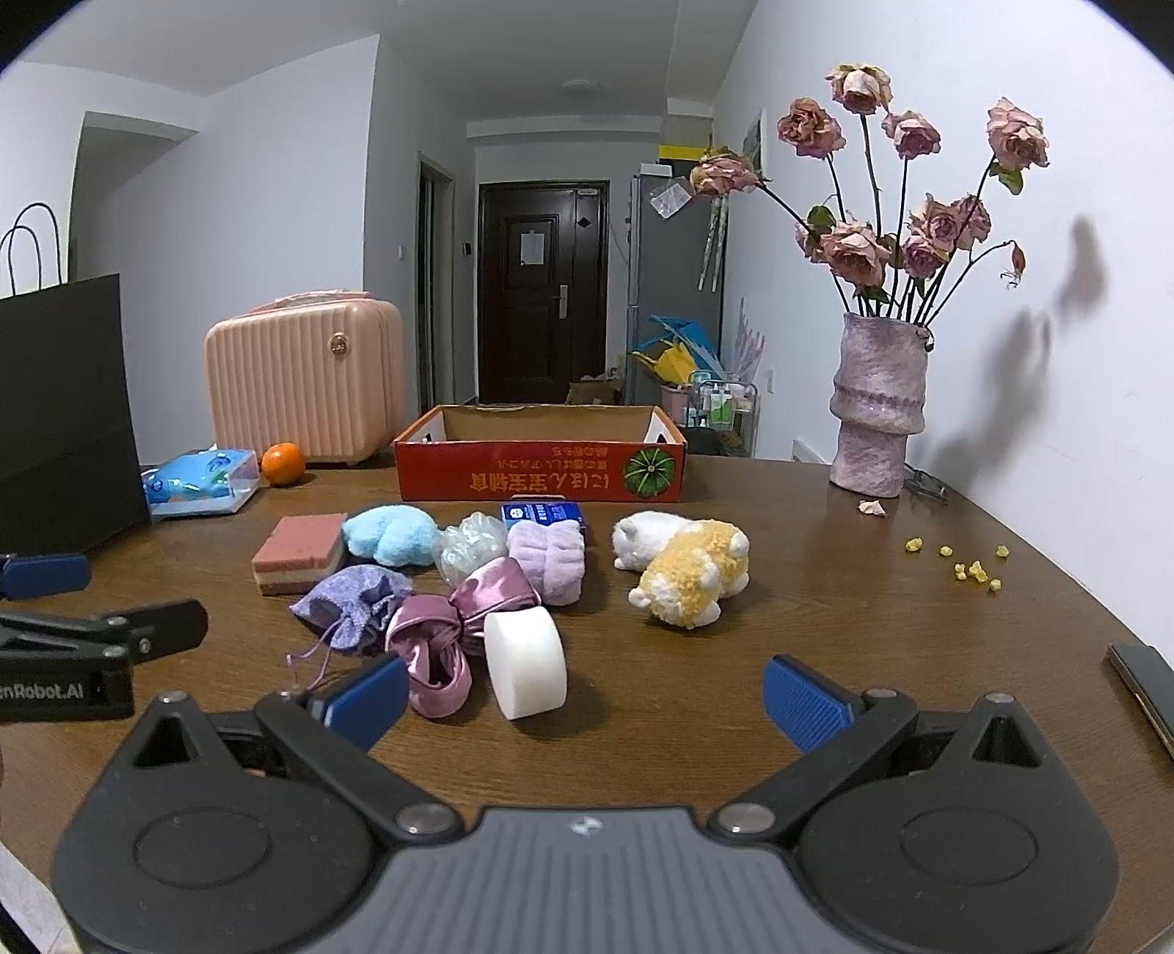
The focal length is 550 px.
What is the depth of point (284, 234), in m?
2.44
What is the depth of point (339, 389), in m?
0.68
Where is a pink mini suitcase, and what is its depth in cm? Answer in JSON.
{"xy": [307, 369], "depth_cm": 66.9}
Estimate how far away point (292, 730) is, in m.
0.07
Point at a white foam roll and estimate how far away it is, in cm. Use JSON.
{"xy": [523, 647], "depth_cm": 27.6}
